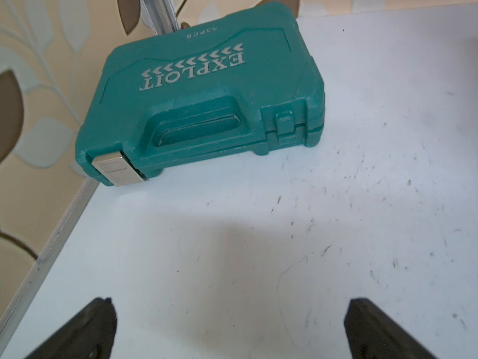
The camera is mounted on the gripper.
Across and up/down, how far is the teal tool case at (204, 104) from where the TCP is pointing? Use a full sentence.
To point right at the teal tool case, I need to shift 26 millimetres to the left and 35 millimetres up.
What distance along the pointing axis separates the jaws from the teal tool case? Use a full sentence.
In the pointing direction, the distance still to close between the jaws and the teal tool case is 178 millimetres.
